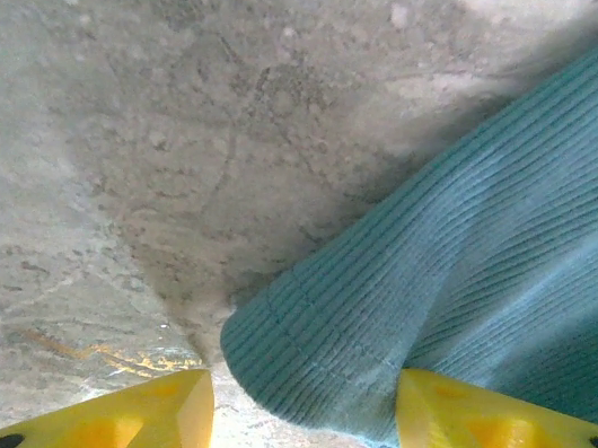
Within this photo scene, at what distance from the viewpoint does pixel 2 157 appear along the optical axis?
0.205ft

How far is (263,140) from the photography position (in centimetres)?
6.6

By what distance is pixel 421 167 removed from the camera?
7.2 centimetres

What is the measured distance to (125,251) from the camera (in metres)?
0.074

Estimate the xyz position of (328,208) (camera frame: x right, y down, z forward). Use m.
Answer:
(0.005, -0.003, 0.074)

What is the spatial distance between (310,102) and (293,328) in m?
0.038

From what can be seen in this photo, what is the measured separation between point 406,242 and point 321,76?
0.030 meters

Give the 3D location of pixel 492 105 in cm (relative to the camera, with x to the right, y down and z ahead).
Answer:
(3.0, -1.8, 6.8)

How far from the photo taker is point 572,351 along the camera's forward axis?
0.333 ft

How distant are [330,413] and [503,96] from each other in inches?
2.48

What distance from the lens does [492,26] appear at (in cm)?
6.1

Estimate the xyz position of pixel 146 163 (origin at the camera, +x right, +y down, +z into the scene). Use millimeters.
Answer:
(-23, -9, 66)

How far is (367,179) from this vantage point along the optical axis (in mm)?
72

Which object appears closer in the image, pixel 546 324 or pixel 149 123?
pixel 149 123

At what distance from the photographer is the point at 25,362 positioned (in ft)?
0.279

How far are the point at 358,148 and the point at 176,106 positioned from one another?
0.090ft

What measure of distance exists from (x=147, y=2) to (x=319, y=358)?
60 millimetres

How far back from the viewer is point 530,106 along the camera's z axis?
6.7 cm

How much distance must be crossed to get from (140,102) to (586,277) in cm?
9.0

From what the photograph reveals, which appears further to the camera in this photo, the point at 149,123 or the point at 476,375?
the point at 476,375
